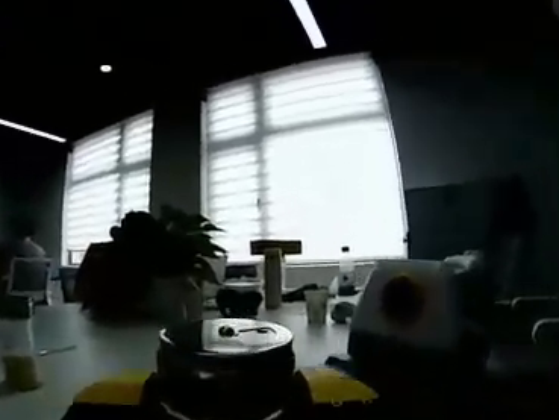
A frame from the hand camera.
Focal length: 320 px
Operator: what is distance of the potted plant located at (161, 263) to the camera
Robot: 0.96 m
Operator: How far from the camera would you say the seasoning bottle located at (20, 347) is?
Robot: 0.26 m
Operator: Give me the range from the camera to the point at (300, 302).
Robot: 1.30 m
Operator: Let me check the distance from the potted plant located at (161, 263) to the seasoning bottle located at (20, 347).
Robot: 0.71 m
Operator: Now determine: the point at (309, 122) or the point at (211, 370), which is farther from the camera?
Robot: the point at (309, 122)
Operator: How far apart, point to point, are the point at (211, 370) and the point at (309, 122)?
Robot: 2.71 m
Operator: Camera-to-point at (356, 205) range?
Robot: 2.42 m
Operator: Does the point at (188, 167) lie beyond 5 m of the camera?
Robot: no
